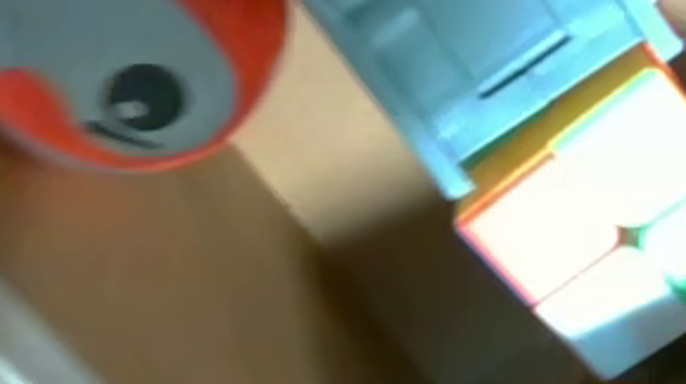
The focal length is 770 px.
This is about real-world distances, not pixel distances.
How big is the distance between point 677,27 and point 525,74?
75mm

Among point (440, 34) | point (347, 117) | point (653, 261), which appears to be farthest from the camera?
point (347, 117)

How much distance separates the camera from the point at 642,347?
0.15 m

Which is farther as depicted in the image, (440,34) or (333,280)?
(333,280)

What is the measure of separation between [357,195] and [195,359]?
0.241 feet

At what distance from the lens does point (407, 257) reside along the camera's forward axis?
8.39 inches

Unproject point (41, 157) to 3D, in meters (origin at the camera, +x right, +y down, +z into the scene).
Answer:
(-0.053, -0.006, 0.144)

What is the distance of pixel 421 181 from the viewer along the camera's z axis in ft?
0.66

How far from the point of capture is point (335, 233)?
0.21 meters

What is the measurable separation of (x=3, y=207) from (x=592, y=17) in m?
0.10

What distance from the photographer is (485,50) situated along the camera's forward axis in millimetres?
121

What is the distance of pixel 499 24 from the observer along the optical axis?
0.12m

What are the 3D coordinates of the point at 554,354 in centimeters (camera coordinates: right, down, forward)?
(5.9, 4.5, 21.1)

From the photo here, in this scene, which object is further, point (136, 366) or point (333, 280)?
point (333, 280)

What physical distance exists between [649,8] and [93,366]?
0.10m

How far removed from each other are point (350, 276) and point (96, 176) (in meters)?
0.09

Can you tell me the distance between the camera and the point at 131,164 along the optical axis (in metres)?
0.14

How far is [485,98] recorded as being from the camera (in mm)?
124

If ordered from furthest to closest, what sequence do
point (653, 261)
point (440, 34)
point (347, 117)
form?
point (347, 117) > point (653, 261) > point (440, 34)

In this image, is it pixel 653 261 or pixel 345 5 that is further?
pixel 653 261

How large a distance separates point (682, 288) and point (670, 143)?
30 mm

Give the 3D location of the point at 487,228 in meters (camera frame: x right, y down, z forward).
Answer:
(0.028, 0.007, 0.145)

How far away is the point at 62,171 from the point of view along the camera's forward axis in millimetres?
149
